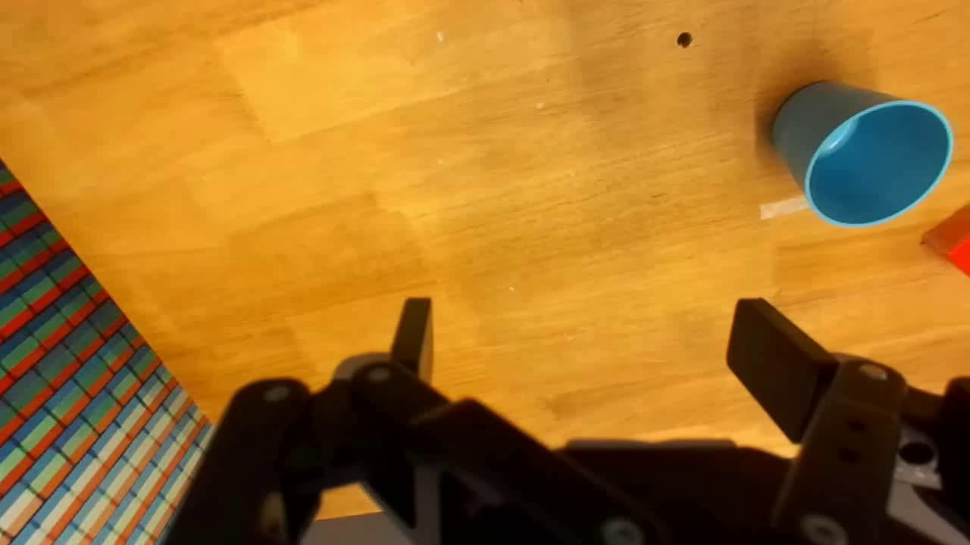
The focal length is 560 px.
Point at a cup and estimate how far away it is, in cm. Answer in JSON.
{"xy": [864, 141], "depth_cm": 38.1}
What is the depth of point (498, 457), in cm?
8.3
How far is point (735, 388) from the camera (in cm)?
52.9
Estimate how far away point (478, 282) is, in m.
0.483
